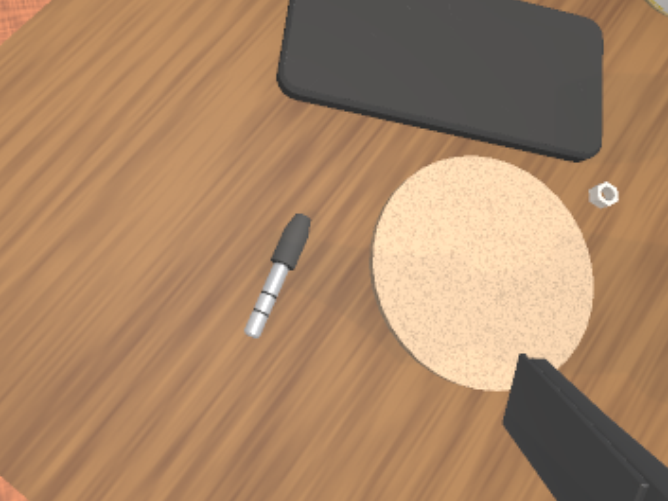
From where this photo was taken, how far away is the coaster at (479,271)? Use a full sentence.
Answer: Seen from the camera, the coaster at (479,271) lies at a depth of 226 millimeters.
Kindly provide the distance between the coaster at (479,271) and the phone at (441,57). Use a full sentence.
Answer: Measured point to point, the coaster at (479,271) and the phone at (441,57) are 94 millimeters apart.
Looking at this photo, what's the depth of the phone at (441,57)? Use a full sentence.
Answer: The phone at (441,57) has a depth from the camera of 234 millimeters.
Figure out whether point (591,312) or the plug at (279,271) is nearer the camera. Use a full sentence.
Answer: Measured from the camera, the closer of the plug at (279,271) and point (591,312) is the plug at (279,271).
